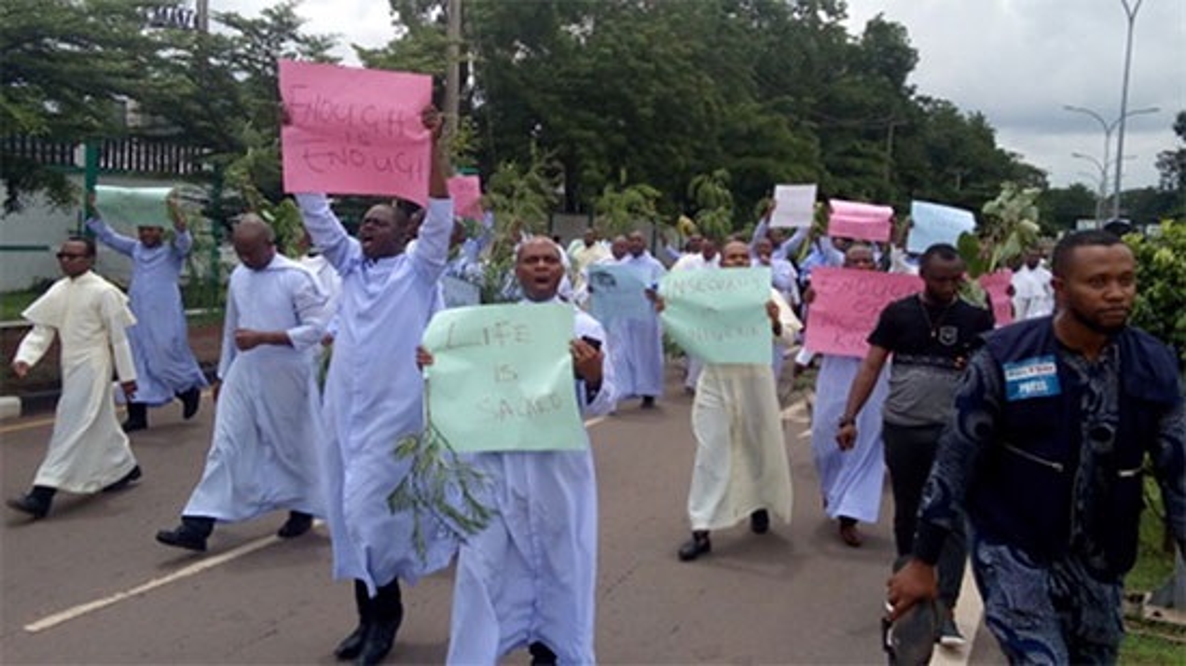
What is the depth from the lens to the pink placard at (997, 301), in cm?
782.0
